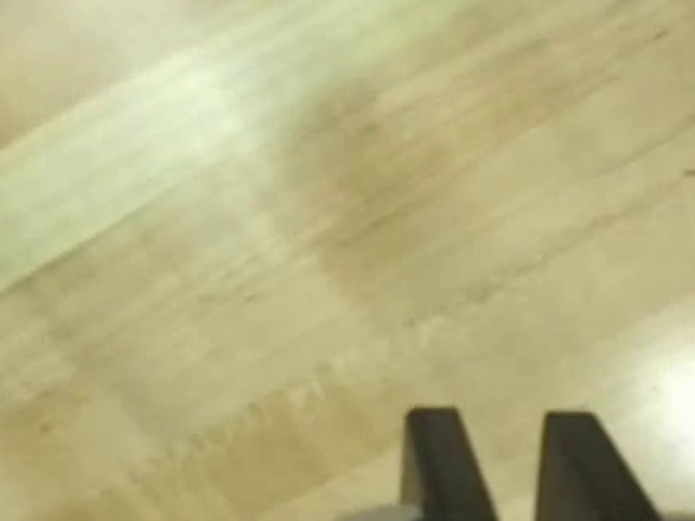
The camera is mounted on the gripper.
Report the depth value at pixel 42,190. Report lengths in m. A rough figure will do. 0.26 m
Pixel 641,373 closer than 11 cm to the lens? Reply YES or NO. NO
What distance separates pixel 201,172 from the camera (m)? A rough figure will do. 0.26 m
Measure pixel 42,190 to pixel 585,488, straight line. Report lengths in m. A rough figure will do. 0.15 m
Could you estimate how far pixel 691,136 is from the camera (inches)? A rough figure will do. 10 in
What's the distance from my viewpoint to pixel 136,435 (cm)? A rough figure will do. 28 cm
